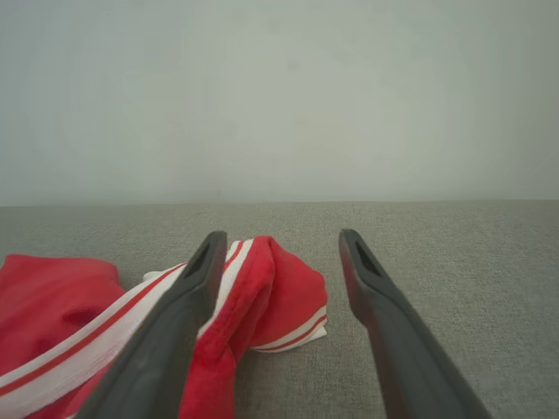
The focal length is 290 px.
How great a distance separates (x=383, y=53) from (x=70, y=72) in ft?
1.378

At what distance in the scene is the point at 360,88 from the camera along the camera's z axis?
1.206 ft

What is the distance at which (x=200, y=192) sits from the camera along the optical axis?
0.476 m

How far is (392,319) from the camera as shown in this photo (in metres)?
0.070

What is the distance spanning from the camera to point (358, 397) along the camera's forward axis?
154 millimetres

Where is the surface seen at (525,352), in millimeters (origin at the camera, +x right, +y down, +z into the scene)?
(158, 92, 170)

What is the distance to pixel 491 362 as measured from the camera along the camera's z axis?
0.166m

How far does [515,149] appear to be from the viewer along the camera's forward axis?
0.383 metres

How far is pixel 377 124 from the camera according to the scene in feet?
1.278

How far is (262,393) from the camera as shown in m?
0.158

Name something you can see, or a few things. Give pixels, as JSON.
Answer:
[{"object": "garment", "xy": [36, 302]}]

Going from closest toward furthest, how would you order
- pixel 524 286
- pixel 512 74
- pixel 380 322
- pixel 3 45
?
pixel 380 322, pixel 524 286, pixel 512 74, pixel 3 45

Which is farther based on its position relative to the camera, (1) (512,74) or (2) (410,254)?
(1) (512,74)

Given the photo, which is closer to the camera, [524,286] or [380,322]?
[380,322]

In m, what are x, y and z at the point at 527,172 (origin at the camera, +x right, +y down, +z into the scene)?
(0.369, -0.055, 0.397)

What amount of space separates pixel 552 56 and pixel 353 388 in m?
0.440

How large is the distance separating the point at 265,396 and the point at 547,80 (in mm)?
470

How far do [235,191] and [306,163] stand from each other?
12.5 cm
